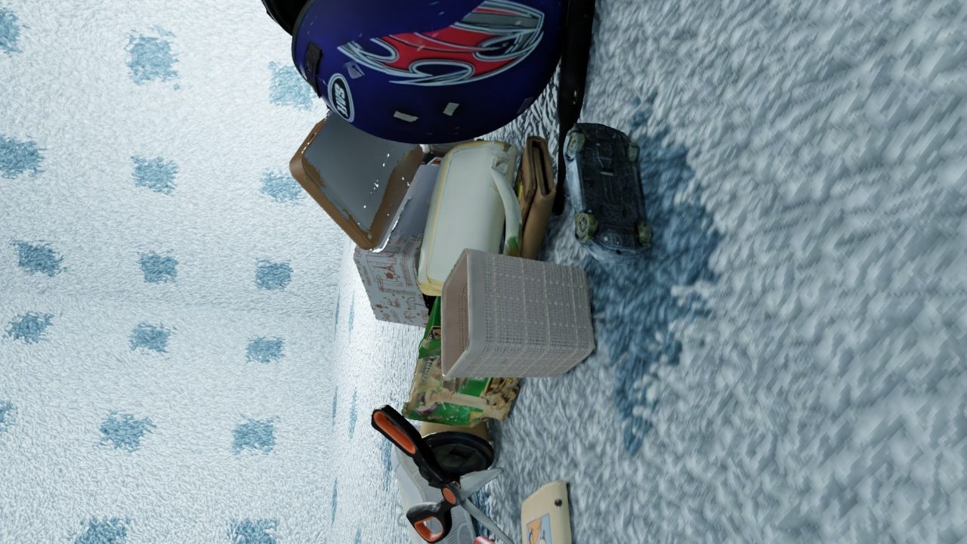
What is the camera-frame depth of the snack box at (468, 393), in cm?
75.7
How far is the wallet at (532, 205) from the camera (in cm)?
68.7
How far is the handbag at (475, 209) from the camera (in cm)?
68.7
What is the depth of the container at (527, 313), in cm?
59.0
